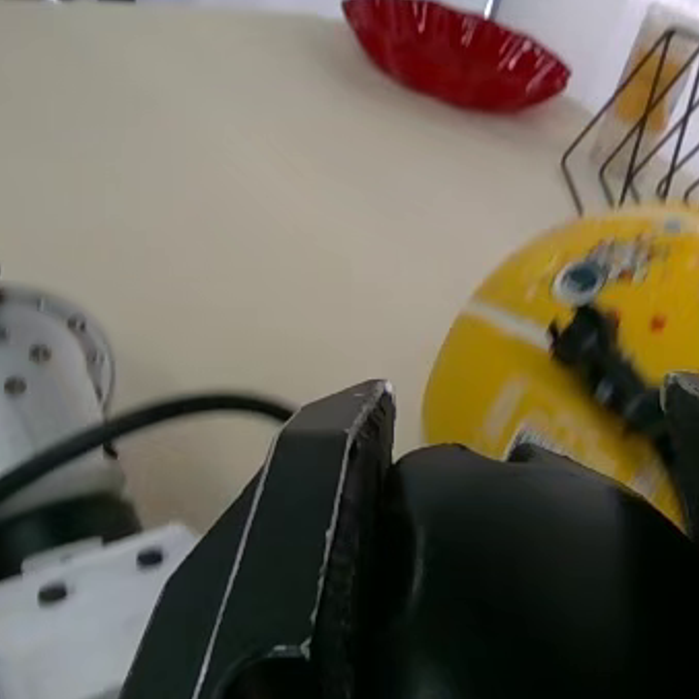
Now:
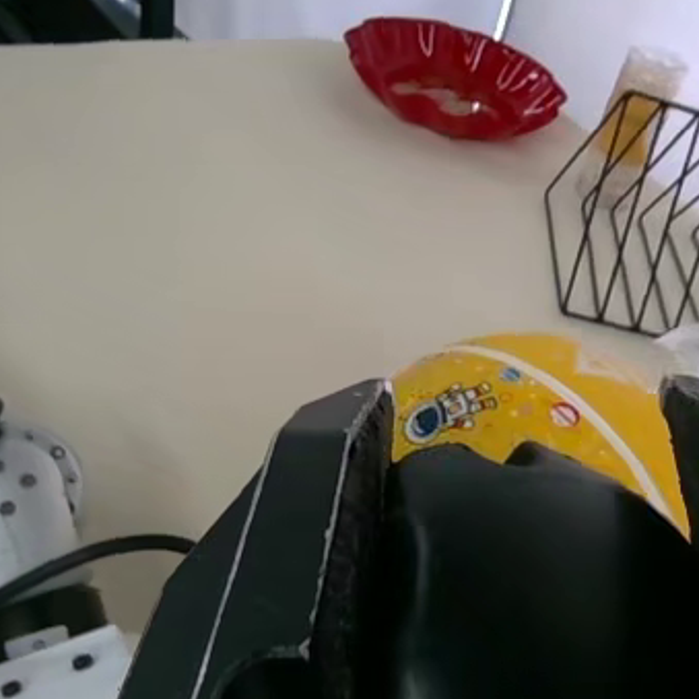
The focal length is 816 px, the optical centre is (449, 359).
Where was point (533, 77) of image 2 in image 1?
[534, 53]
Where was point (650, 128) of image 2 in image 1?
[672, 88]
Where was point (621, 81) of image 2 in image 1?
[644, 38]
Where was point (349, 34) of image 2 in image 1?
[345, 3]
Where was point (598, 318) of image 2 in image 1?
hidden
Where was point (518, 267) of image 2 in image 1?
[548, 222]
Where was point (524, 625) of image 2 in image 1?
on the gripper
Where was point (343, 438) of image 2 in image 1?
on the gripper
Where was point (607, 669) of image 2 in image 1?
on the gripper
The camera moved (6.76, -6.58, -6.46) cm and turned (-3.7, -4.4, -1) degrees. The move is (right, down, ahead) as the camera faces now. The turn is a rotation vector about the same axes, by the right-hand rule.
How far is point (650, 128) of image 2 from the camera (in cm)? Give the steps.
In image 1: (672, 88)
Lens distortion: small
Without the rotation = (672, 88) rotated by (3.7, 4.4, 1) degrees = (753, 25)
Parallax in x = 753 - 650 = 103 px
Pixels from centre = 753 - 449 = 304 px
Depth = (focal length * move right - pixels from centre * move ahead) / parallax = (816 * 6.76 - 304 * (-6.46)) / 103 = (5516.16 - (-1963.84)) / 103 = 7480 / 103 = 72.6 cm
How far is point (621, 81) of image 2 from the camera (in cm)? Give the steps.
In image 1: (644, 38)
Lens distortion: small
Without the rotation = (644, 38) rotated by (3.7, 4.4, 1) degrees = (725, -28)
Parallax in y = -28 - 81 = -109 px
Pixels from centre = -28 - 359 = -387 px
Depth = (focal length * move down - pixels from centre * move ahead) / parallax = (816 * (-6.58) - (-387) * (-6.46)) / (-109) = (-5369.28 - 2500.02) / (-109) = -7869.3 / (-109) = 72.2 cm
